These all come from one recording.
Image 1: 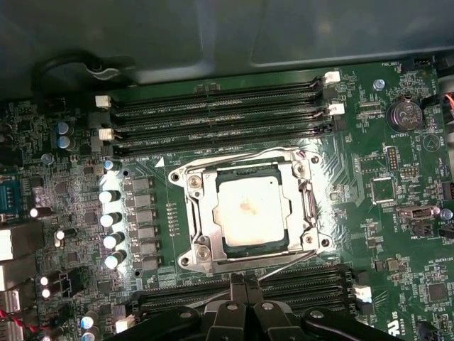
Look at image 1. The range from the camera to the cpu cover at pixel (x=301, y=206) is 182 millimeters.
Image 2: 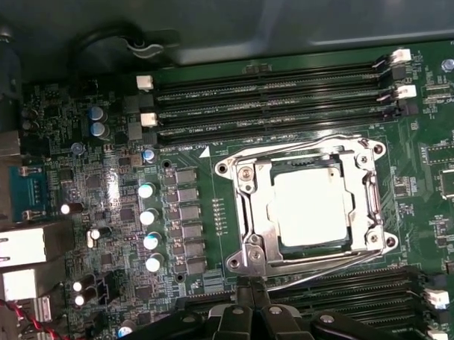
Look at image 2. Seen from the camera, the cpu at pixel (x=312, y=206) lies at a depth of 166 millimeters.
